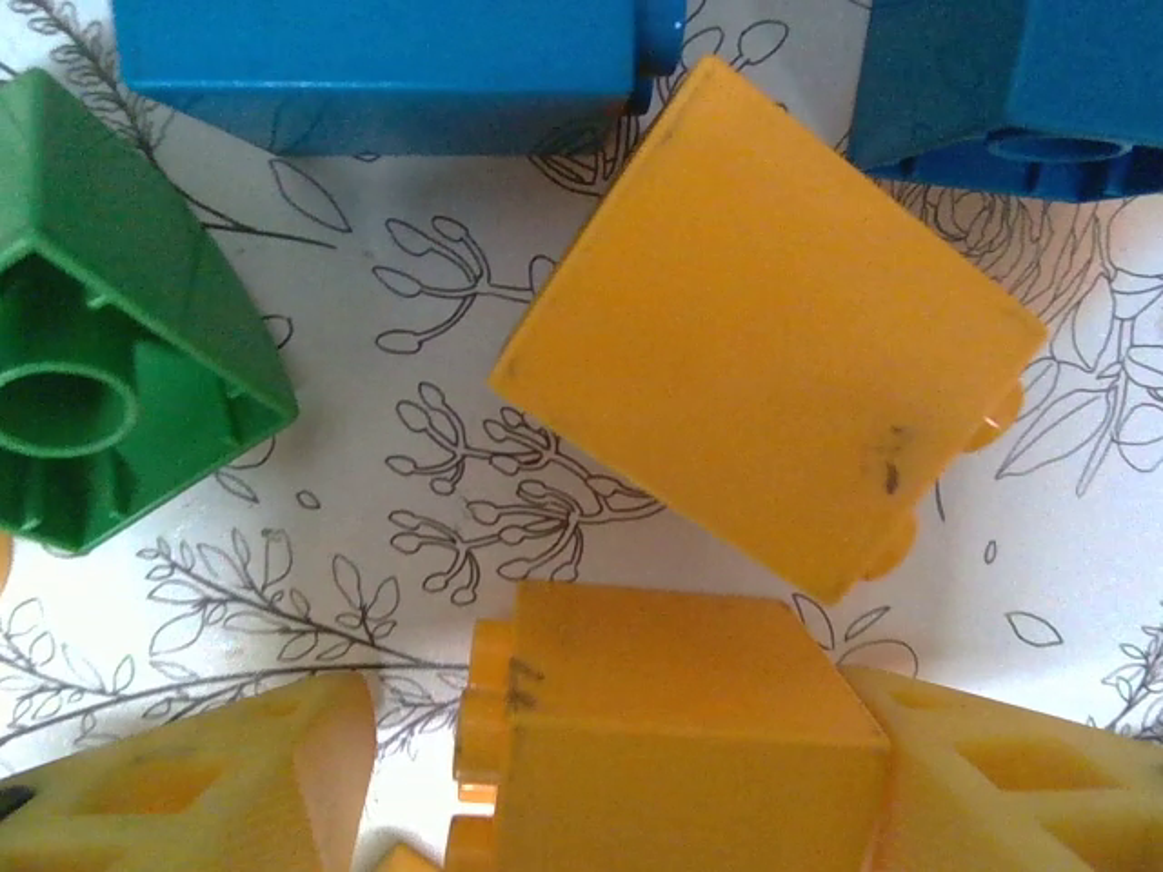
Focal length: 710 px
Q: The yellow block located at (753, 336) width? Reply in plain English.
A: The yellow block located at (753, 336) is approximately 0.038 metres in width.
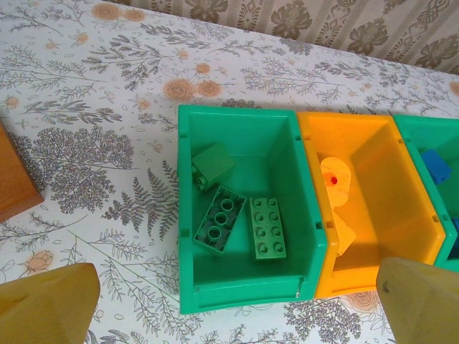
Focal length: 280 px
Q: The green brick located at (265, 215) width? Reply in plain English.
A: The green brick located at (265, 215) is approximately 0.030 metres in width.
